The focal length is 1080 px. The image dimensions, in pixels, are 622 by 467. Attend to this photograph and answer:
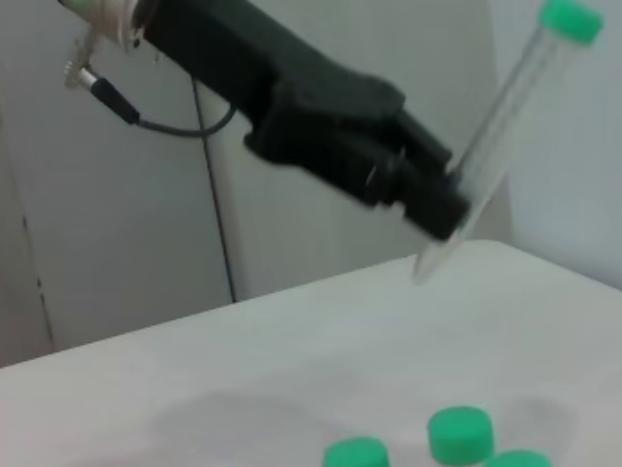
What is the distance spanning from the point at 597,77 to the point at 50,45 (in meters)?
1.62

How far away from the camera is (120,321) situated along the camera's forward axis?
2.40 metres

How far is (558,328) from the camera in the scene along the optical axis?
2.355 feet

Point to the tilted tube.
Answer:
[510,126]

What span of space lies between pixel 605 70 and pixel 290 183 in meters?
1.19

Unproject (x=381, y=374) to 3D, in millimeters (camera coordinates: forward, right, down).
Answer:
(685, 45, 89)

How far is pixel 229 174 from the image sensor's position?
7.309 feet

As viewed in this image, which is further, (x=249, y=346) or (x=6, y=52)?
(x=6, y=52)

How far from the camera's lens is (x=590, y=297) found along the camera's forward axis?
2.503 feet

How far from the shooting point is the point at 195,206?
2370 millimetres

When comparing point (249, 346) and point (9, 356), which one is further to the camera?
point (9, 356)

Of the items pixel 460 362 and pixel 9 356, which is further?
pixel 9 356

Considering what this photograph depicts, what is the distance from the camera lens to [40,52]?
218.5 cm

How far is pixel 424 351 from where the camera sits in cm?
71.1

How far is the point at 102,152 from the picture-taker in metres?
2.28

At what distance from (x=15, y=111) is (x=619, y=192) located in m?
1.67

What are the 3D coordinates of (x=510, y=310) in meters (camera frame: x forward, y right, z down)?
(0.760, 0.140, 0.054)

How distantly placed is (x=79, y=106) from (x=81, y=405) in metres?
1.62
